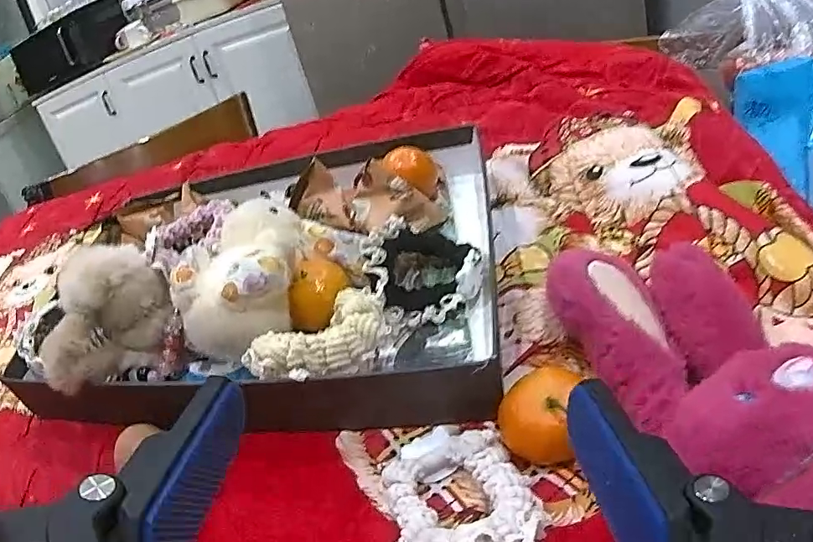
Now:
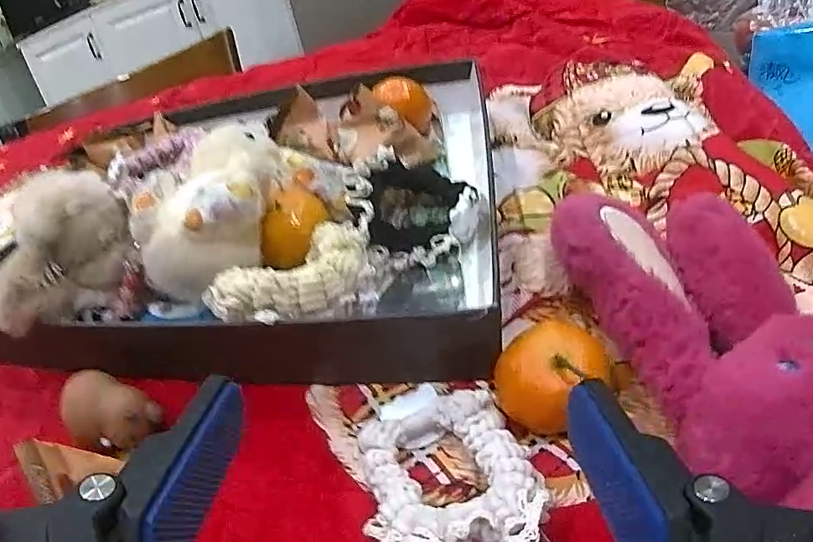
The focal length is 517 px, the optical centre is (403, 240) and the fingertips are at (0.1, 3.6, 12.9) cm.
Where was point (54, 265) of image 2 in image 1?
[99, 330]
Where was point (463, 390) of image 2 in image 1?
[472, 430]
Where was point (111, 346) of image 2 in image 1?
[156, 403]
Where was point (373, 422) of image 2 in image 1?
[394, 461]
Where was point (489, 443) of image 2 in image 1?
[494, 474]
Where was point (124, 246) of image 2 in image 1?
[165, 313]
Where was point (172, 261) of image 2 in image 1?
[211, 327]
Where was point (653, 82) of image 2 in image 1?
[642, 133]
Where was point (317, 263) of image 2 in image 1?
[340, 325]
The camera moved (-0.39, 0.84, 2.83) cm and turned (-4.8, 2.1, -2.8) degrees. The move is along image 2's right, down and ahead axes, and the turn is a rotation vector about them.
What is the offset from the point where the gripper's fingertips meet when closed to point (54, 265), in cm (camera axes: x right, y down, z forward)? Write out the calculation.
Match in image 1: (99, 330)
Lens distortion: too large to triangulate
Depth by eye ≈ 21.2 cm
Right of the camera ≈ -17.1 cm
Down from the camera ≈ 1.2 cm
From the fingertips = (right, down, depth) − fingertips = (-17.1, 1.2, 21.2) − (0.1, 3.6, 12.9) = (-17.2, -2.4, 8.3) cm
Between the fingers? no
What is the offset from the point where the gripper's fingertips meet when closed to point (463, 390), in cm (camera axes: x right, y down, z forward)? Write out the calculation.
Match in image 1: (472, 430)
Lens distortion: too large to triangulate
Depth by eye ≈ 16.7 cm
Right of the camera ≈ 2.0 cm
Down from the camera ≈ 5.0 cm
From the fingertips = (right, down, depth) − fingertips = (2.0, 5.0, 16.7) − (0.1, 3.6, 12.9) = (1.9, 1.4, 3.8) cm
Between the fingers? no
